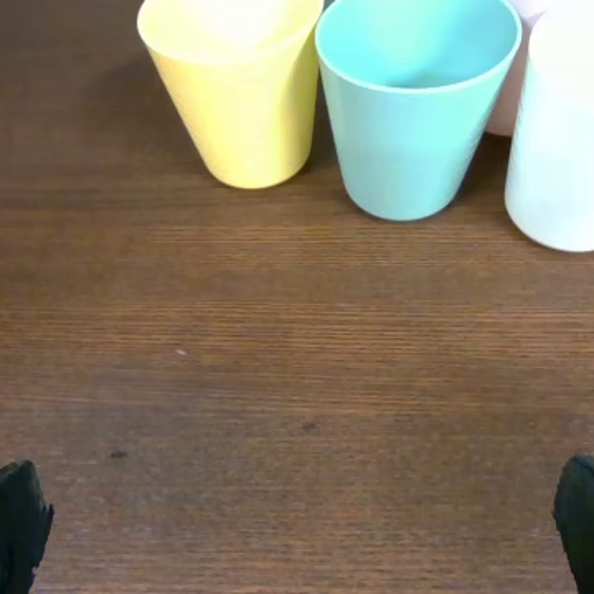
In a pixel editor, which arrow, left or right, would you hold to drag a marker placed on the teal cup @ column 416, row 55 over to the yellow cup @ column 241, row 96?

Left

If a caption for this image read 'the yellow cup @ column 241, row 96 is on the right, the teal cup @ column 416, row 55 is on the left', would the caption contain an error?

Yes

